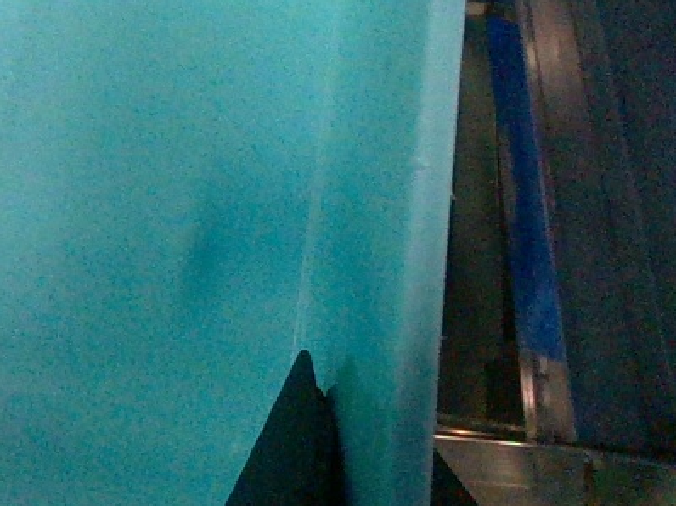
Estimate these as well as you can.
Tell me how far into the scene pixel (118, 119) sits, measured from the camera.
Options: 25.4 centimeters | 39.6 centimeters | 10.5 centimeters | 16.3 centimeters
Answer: 16.3 centimeters
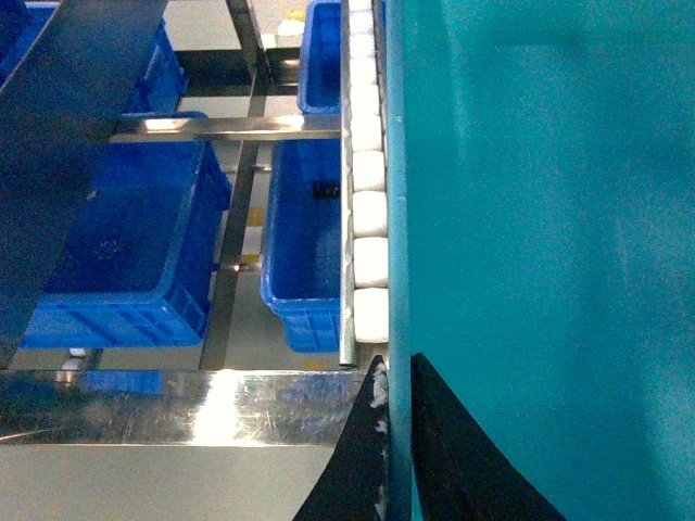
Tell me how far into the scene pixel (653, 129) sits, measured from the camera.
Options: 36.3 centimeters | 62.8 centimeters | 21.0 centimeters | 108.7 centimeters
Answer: 21.0 centimeters
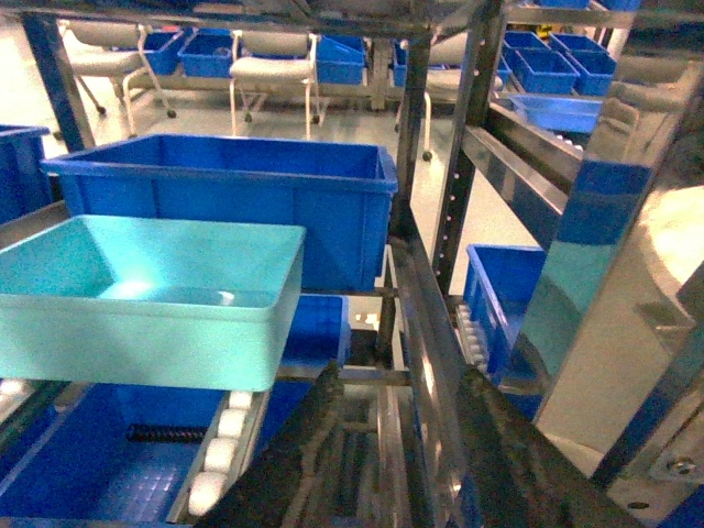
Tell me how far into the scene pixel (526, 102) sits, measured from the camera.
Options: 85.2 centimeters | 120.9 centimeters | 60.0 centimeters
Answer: 85.2 centimeters
